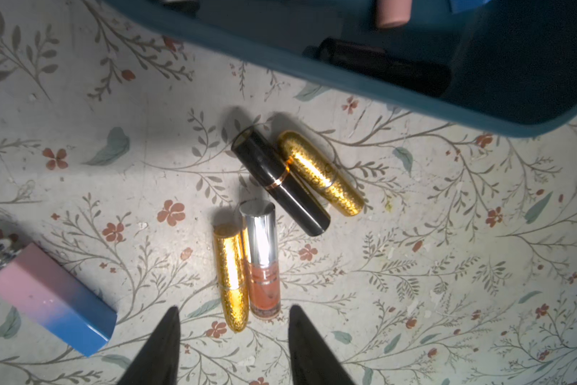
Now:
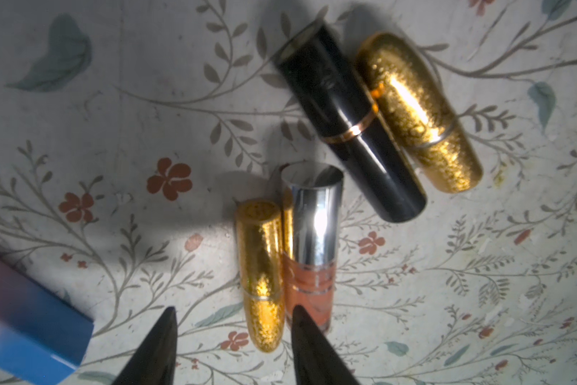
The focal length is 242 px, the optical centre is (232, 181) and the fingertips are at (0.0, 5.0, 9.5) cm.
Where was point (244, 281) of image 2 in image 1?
[219, 279]
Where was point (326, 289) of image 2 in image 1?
[272, 280]
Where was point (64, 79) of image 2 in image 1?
[113, 158]
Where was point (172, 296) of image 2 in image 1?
[171, 293]
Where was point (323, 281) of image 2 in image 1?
[270, 275]
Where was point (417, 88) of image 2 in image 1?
[309, 159]
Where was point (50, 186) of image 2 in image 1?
[98, 218]
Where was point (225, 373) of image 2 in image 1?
[210, 357]
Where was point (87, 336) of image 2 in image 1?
[113, 323]
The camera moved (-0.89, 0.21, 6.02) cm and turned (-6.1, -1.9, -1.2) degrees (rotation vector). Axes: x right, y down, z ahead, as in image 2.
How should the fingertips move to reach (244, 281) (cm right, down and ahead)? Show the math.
In image 1: (219, 279)
Lens distortion: small, but non-square pixels can throw off triangulation
Depth ≈ 9.6 cm
Right of the camera ≈ 0.5 cm
Down from the camera ≈ 3.7 cm
From the fingertips = (right, down, depth) − fingertips = (0.5, 3.7, 9.6) − (0.0, 5.0, 9.5) = (0.5, -1.3, 0.1) cm
Is that point where the fingertips would close? maybe
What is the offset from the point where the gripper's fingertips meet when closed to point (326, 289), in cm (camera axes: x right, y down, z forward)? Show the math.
In image 1: (272, 280)
Lens distortion: small
Corrected for the turn = (272, 280) rotated by (6.1, 1.9, 1.2) degrees = (277, 252)
Shift in x = 277 − 326 = -49 px
Pixels from centre = 277 − 232 = 45 px
Depth = (focal length × move right − pixels from centre × move ahead) / shift = (242 × (-0.89) − 45 × 6.02) / (-49) = (-215.38 − 270.9) / (-49) = -486.28 / (-49) = 9.9 cm
Right of the camera ≈ 3.8 cm
Down from the camera ≈ 4.1 cm
From the fingertips = (right, down, depth) − fingertips = (3.8, 4.1, 9.9) − (0.0, 5.0, 9.5) = (3.8, -0.9, 0.4) cm
Is that point where the fingertips would close? maybe
